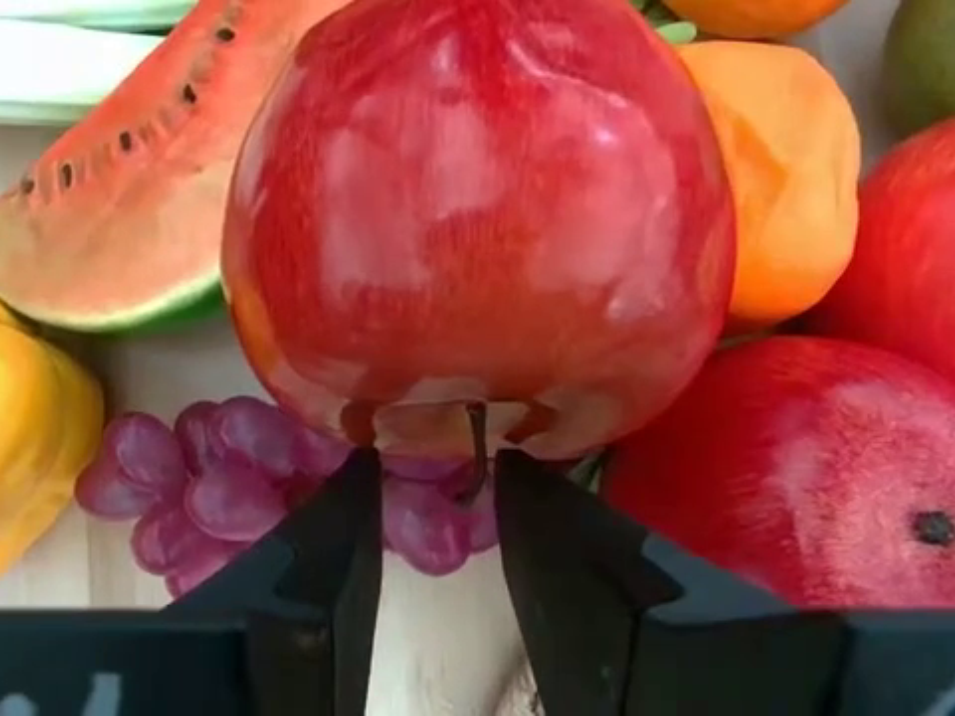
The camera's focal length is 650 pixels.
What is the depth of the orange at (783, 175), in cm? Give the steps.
Actual size ≈ 5.3 cm
Opposite edges: (757, 44), (809, 305)
Apparent size = sqrt((809 - 757)^2 + (305 - 44)^2) = 266 px
Depth = focal length * actual size / apparent size = 650 * 5.3 / 266 = 13.0 cm
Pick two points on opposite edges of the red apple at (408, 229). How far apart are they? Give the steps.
Actual size ≈ 6.6 cm
Opposite edges: (225, 229), (735, 229)
Apparent size = 735 - 225 = 510 px
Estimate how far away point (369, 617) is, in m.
0.083
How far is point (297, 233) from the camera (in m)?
0.077
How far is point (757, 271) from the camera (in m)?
0.125
